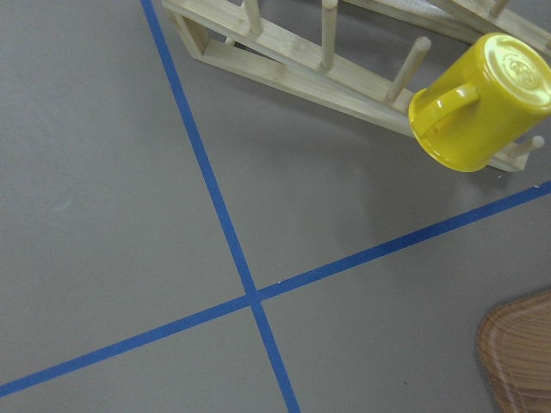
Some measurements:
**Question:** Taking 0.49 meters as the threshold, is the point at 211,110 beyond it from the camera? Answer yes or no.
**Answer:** no

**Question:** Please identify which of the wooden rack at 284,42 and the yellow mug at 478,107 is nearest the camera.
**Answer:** the yellow mug

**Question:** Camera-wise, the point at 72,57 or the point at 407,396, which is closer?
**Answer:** the point at 407,396

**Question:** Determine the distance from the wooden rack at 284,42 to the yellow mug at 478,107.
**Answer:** 0.143 meters

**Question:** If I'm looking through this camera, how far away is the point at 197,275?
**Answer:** 0.362 meters

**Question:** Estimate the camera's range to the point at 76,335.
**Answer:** 0.366 meters

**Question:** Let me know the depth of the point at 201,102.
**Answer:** 0.378 meters

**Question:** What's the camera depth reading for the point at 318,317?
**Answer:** 0.350 meters

